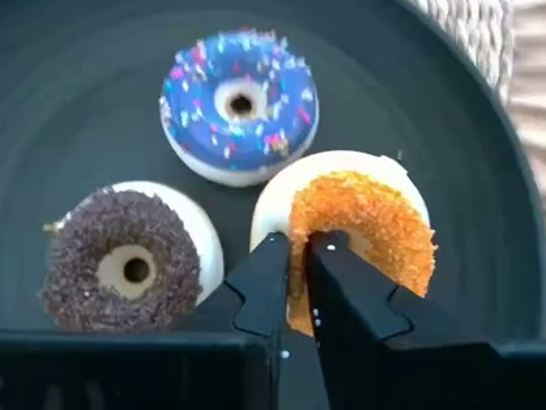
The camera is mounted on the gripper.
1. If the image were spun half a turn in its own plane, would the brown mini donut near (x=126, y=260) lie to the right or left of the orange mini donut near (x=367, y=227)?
Right.
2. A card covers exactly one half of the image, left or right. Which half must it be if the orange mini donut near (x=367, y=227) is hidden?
Right.
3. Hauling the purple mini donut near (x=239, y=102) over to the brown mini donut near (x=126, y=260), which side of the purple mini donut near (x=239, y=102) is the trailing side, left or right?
Right.
